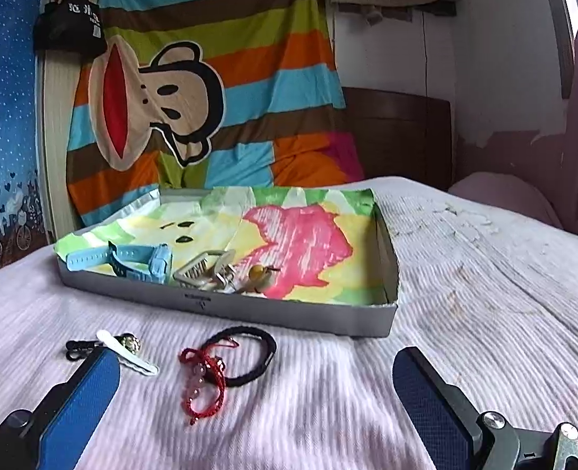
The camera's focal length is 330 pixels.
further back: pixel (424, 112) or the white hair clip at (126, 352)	pixel (424, 112)
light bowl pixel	Not in the image.
